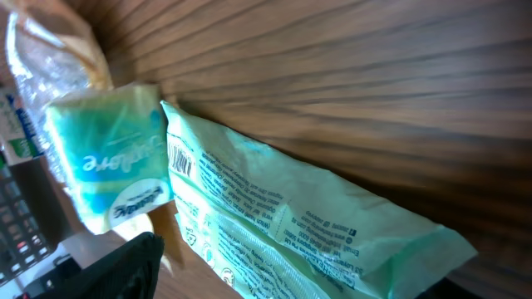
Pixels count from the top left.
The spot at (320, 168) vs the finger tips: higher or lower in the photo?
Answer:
higher
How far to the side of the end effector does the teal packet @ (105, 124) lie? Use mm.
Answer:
left 75 mm
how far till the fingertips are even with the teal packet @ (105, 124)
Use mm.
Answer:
48 mm
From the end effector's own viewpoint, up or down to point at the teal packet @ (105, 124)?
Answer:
up
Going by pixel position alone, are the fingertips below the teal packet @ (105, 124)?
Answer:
yes
